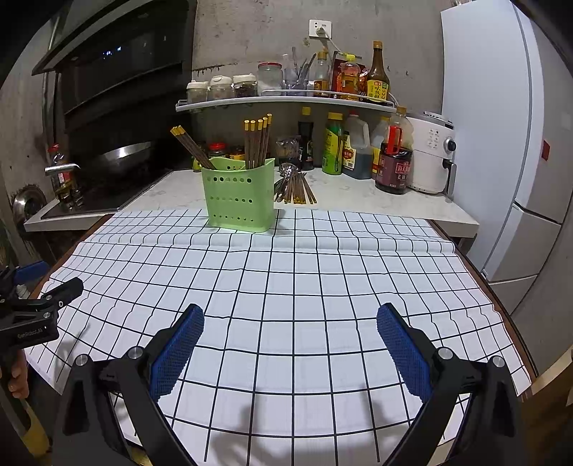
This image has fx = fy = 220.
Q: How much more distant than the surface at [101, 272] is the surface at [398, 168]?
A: 304 mm.
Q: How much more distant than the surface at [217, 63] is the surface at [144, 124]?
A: 95 mm.
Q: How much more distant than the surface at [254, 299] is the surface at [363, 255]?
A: 88 mm.
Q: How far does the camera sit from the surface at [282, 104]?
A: 726 mm.
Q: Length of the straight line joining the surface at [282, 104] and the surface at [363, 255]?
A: 675 mm.
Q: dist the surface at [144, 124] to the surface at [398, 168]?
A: 1039 mm.
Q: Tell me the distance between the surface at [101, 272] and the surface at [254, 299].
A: 314 mm.
